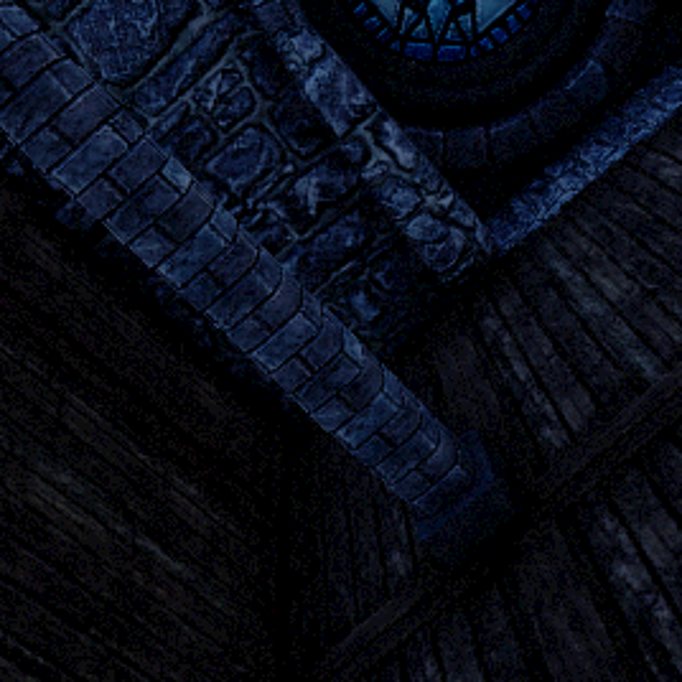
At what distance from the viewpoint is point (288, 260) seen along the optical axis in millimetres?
6813

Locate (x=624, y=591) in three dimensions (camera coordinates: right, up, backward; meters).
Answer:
(1.31, -1.12, -3.79)

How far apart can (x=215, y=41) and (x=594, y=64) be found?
3440mm

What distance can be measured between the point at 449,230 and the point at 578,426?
230 centimetres

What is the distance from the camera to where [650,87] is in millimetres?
7038

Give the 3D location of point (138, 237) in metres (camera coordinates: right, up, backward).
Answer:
(-0.89, 0.50, -3.80)

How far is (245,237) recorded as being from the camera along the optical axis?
401cm

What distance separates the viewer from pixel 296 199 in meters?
6.59

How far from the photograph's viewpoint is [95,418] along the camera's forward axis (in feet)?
17.2

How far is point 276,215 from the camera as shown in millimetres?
6636

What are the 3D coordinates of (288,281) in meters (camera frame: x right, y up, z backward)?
(-0.24, 0.33, -4.12)

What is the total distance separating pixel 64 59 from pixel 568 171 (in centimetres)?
477

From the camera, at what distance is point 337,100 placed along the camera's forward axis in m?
6.00

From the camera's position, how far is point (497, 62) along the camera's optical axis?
7.19 metres

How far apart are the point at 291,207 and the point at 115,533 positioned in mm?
2923

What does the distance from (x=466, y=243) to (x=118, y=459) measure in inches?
121

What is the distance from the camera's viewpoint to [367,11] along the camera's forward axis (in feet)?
23.0
